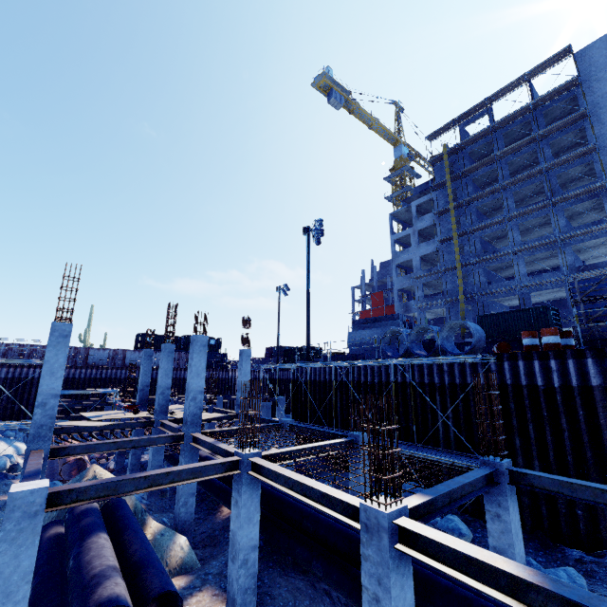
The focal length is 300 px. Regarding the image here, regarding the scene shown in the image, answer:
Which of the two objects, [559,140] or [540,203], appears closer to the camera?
[540,203]

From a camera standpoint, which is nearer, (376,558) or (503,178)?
(376,558)

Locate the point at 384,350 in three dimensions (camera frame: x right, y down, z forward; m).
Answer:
(4.68, 2.71, 17.52)

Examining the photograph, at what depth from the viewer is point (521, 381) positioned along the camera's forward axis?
11.7 m

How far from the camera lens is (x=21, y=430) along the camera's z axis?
1133 inches

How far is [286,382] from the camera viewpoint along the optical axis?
121ft

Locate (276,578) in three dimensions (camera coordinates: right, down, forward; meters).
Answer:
(-0.85, 8.68, 9.59)

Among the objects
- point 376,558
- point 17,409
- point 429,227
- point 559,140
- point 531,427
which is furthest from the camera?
point 429,227

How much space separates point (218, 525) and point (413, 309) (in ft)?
117

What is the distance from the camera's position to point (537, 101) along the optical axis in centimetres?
3306

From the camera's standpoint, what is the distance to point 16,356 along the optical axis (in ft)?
109

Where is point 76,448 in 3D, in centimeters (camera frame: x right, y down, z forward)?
(-791, 503, 1056)

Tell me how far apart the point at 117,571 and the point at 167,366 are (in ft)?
36.7

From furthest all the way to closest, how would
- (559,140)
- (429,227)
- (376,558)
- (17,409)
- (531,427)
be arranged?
(429,227), (559,140), (17,409), (531,427), (376,558)

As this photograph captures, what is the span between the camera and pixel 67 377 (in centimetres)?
3366

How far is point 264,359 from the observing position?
2506 inches

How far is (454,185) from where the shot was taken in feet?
133

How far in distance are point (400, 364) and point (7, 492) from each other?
2124 centimetres

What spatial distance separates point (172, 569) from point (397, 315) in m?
17.9

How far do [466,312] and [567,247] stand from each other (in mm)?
13513

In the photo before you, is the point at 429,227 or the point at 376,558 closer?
the point at 376,558

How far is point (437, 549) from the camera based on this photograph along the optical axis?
4.59 metres

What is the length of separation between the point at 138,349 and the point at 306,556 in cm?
4354
